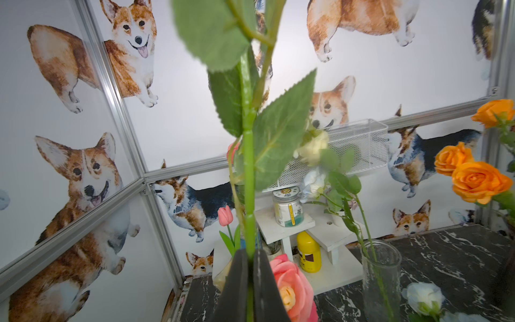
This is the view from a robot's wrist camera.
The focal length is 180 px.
**Suppose a lens blur is added that grows stronger with distance from the camera. Which of the pink rose near (295, 290) or the pink bloom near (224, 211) would be less blurred?**
the pink rose

**To grab the white rose near (313, 185) from the side while staying clear of the pink bloom, approach from its right or left side, camera's view?**
right

**Wiping the photo from its left edge toward its right edge, which gets reached sooner, the pink bloom or the white rose near (313, 185)?**
the pink bloom

**If the photo is rotated 90 degrees clockwise, which ends up farther left: the pink rose near (295, 290) or the white rose near (313, 185)?**
the pink rose

**If the pink bloom were put where the pink rose near (295, 290) is and the pink rose near (295, 290) where the pink bloom is, would the pink rose near (295, 290) be moving away from the camera?**
yes

